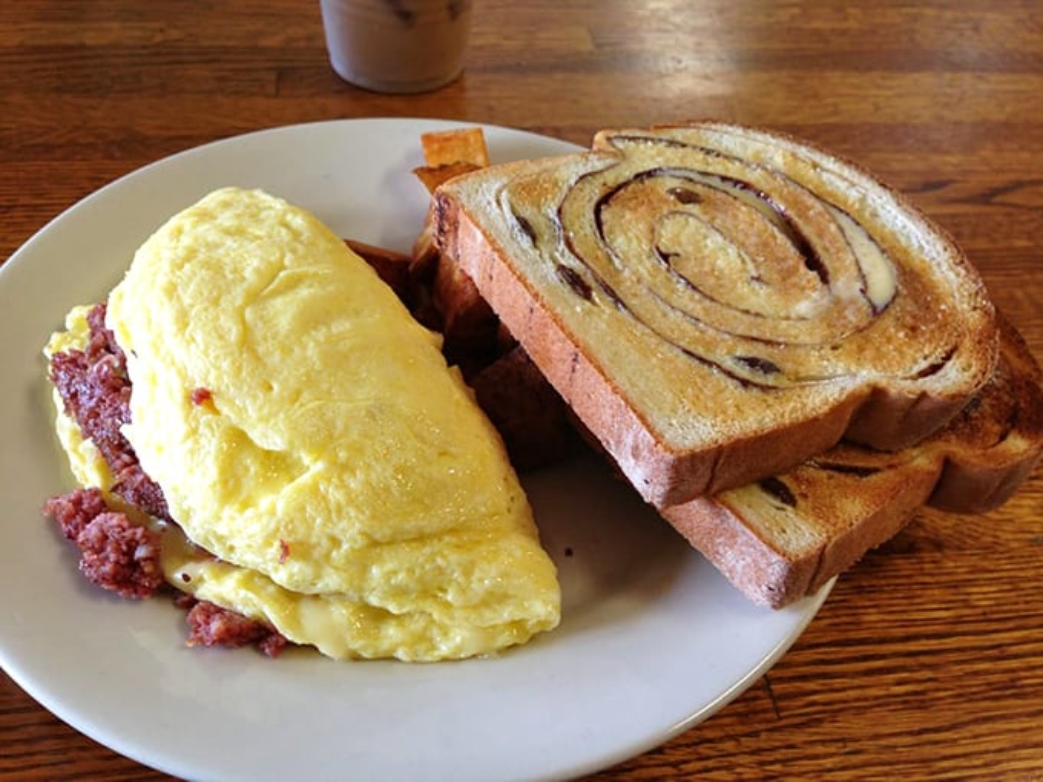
the cinnamon swirl toast slice at (x=723, y=302) length = 13.7 cm
grip width for the omelette at (x=312, y=445) = 7.8 cm
